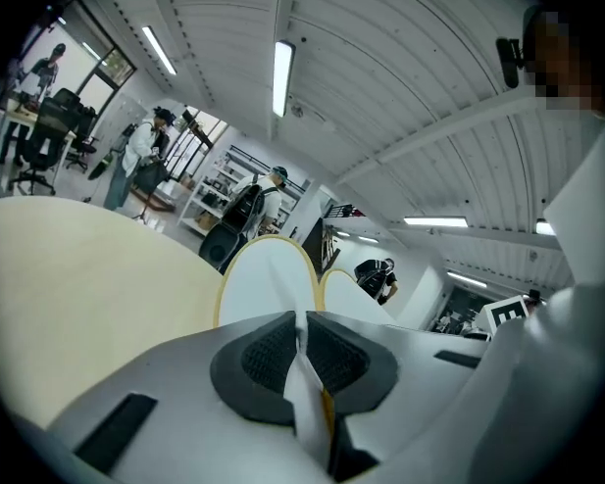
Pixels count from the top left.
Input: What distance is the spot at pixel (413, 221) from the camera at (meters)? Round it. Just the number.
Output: 2.4
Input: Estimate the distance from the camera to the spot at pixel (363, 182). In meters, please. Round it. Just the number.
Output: 3.1
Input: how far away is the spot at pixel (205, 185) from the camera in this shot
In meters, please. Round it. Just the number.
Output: 2.6
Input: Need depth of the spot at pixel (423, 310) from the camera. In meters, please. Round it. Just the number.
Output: 3.2
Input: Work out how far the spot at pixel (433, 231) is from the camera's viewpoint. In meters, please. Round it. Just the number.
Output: 2.3
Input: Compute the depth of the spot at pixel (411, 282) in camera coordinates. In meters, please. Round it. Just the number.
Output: 3.7
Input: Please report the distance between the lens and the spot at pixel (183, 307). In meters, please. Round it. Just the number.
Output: 0.3
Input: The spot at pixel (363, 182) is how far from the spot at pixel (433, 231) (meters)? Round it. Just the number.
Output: 1.8
